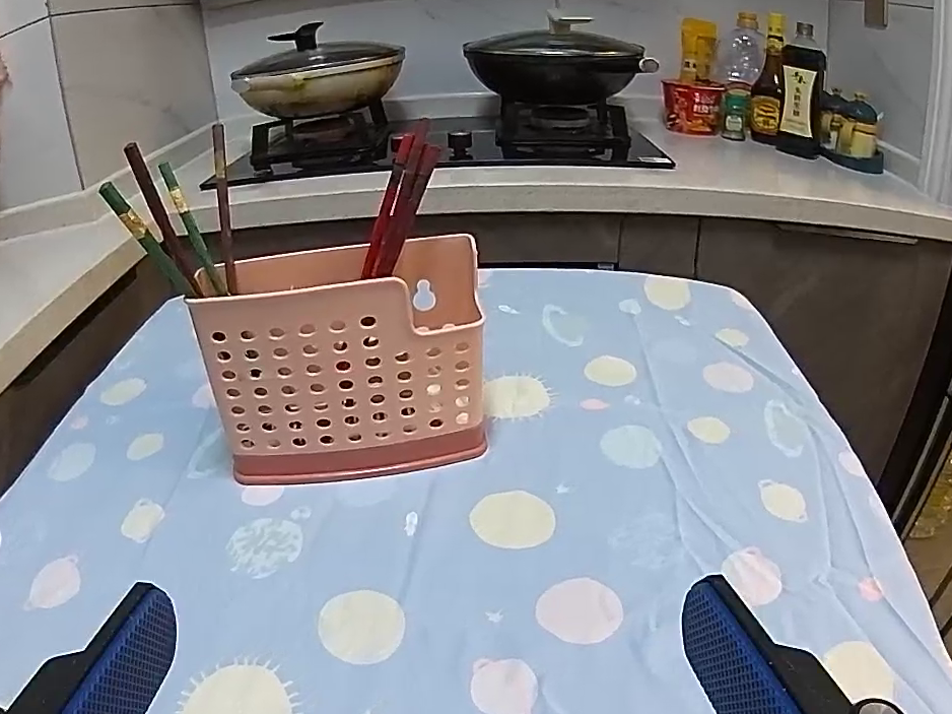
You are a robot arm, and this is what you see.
Prompt: Please check if the pink perforated utensil holder seen at x=334, y=375's width goes beyond 10 centimeters. Return a boolean.
Response: True

Prompt: Give the depth of the pink perforated utensil holder seen at x=334, y=375 relative to the camera. In centimeters, please. Tell me briefly.
Response: Depth: 36.9 centimeters.

Prompt: How much distance separates the camera from the chopstick seen at x=171, y=273? In centimeters, please. Answer in a sentence.
Response: That's 33.9 centimeters.

